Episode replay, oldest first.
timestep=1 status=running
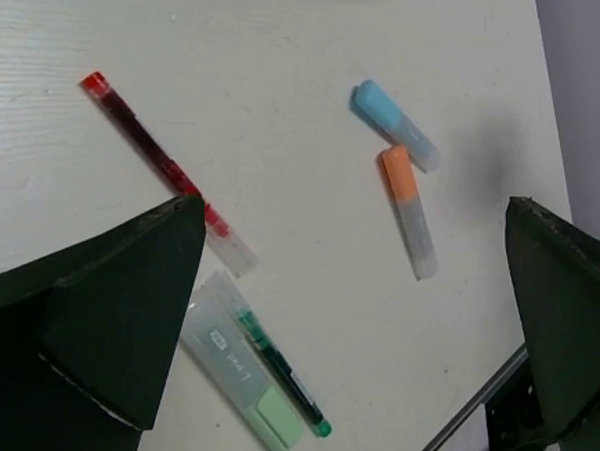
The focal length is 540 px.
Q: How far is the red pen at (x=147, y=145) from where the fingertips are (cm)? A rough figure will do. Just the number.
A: 18
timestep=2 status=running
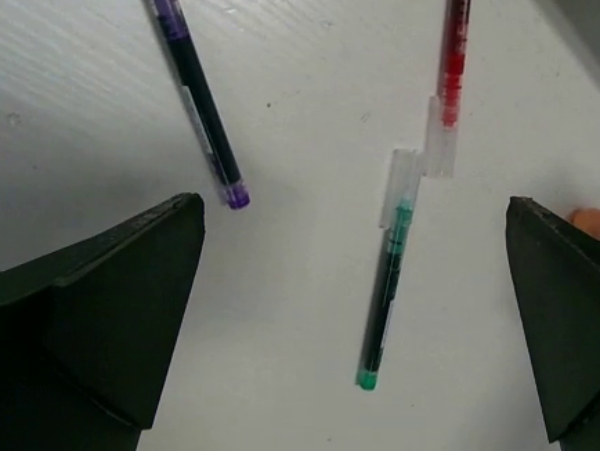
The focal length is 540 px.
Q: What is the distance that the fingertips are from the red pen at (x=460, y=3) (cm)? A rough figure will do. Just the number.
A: 15
